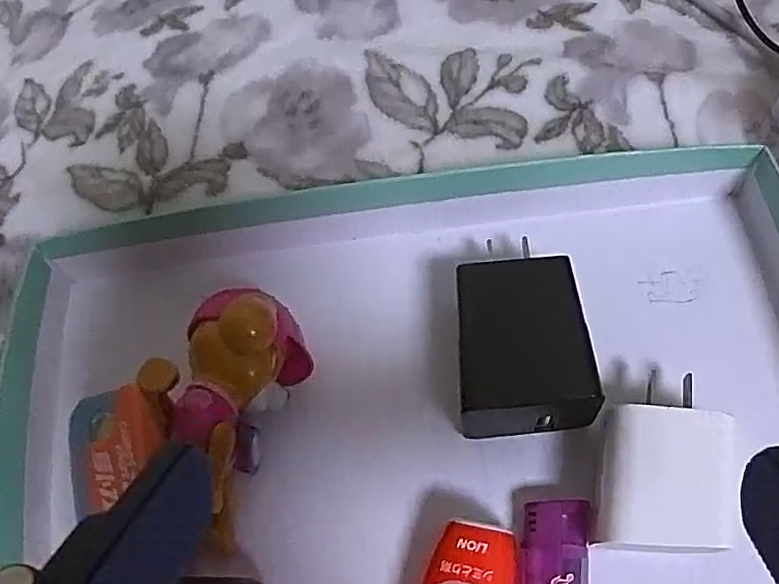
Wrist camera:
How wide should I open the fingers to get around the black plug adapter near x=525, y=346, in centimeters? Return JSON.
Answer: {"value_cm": 3.9}
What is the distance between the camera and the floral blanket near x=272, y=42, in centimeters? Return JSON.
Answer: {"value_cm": 29.1}
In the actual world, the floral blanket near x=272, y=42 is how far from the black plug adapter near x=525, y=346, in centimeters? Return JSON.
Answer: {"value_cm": 20.4}
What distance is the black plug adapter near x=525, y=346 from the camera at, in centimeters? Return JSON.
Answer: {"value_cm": 18.6}
